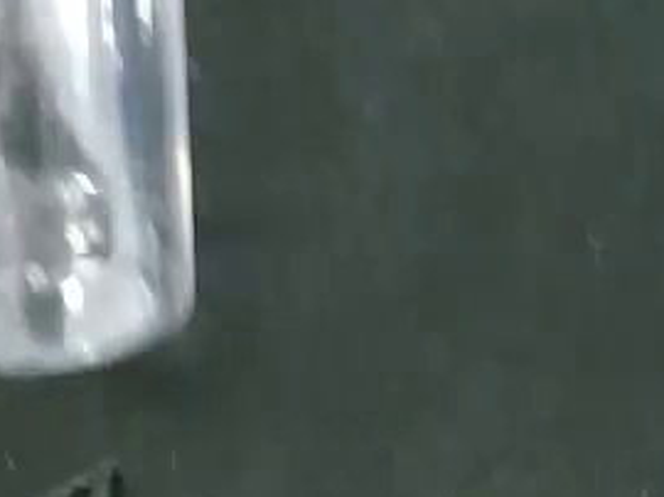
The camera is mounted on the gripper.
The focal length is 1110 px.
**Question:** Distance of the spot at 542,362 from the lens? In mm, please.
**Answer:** 188 mm

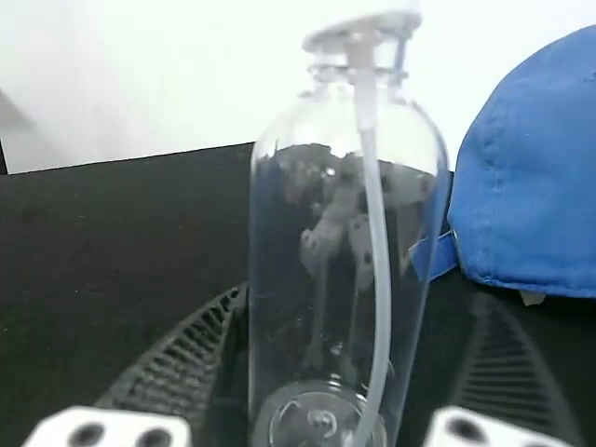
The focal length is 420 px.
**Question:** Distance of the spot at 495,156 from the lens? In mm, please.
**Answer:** 173 mm

